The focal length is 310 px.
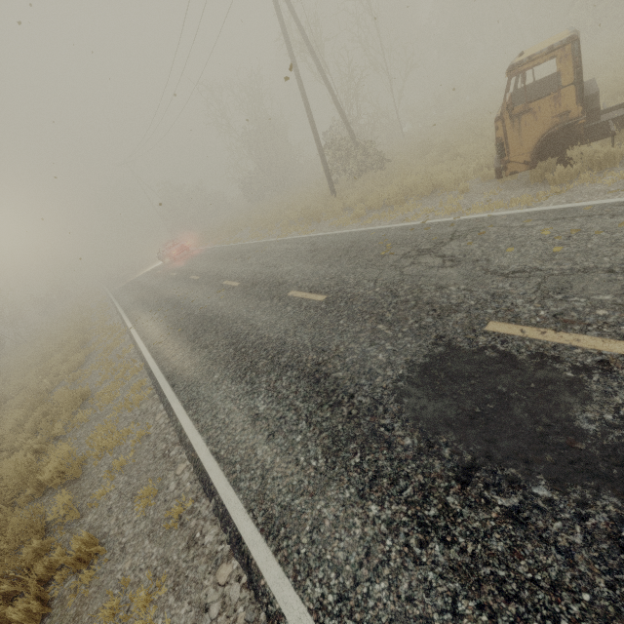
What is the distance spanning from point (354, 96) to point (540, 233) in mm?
17494

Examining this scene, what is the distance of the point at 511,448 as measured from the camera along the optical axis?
2.74m

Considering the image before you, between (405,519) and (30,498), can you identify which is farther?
(30,498)

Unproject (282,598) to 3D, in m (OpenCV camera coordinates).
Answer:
(-0.26, 2.49, 2.71)

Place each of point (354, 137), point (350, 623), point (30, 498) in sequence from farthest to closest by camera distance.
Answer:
point (354, 137)
point (30, 498)
point (350, 623)

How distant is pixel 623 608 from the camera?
1812mm

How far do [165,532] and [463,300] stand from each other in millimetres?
5181

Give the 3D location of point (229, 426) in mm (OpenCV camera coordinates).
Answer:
(-1292, 1797, 4895)

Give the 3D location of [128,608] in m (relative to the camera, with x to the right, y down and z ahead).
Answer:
(-2.02, 3.27, 3.43)

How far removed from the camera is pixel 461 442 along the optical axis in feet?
9.82

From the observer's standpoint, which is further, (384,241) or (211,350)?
(384,241)

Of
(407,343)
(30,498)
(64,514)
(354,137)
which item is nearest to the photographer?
(407,343)

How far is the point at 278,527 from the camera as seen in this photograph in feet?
10.6

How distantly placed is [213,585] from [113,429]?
498 cm

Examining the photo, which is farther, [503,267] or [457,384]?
[503,267]

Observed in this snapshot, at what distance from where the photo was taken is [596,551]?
2.04 meters

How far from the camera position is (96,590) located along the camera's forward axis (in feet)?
12.5

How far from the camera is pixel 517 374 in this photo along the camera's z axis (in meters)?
3.28

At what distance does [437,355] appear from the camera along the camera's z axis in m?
4.01

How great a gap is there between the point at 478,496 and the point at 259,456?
2.58 m

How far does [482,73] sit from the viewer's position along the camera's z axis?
26.4 meters

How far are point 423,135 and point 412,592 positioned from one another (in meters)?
23.5
